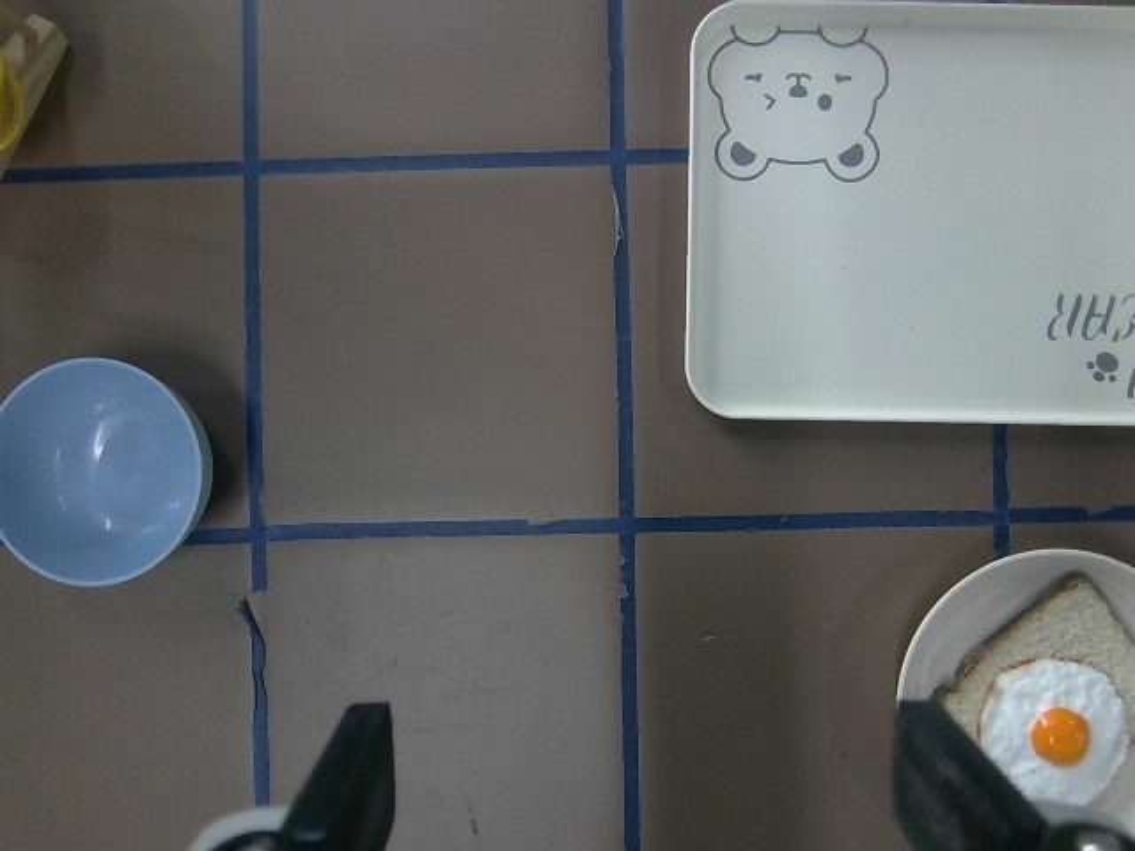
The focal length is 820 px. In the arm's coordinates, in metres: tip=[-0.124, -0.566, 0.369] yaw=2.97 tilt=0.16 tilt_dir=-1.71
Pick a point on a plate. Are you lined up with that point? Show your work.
Plate: pixel (923, 658)
Spot straight below the gripper: (601, 545)
Offset right in the picture ~ 0.200 m
Offset up in the picture ~ -0.074 m
Picture right, in the arm's axes = (cos(yaw), sin(yaw)) = (cos(2.97), sin(2.97)) = (-0.985, 0.171)
Picture up, in the arm's axes = (-sin(yaw), cos(yaw)) = (-0.171, -0.985)
Move = offset right * picture right + offset up * picture up = 0.200 * (-0.985, 0.171) + (-0.074) * (-0.171, -0.985) = (-0.184, 0.107) m
Goal = tip + move = (-0.124, -0.566) + (-0.184, 0.107) = (-0.308, -0.459) m
Distance to move = sqrt((-0.184)**2 + 0.107**2) = 0.213 m
Lined up (within 0.02 m)? 0.213 >= 0.02, so no
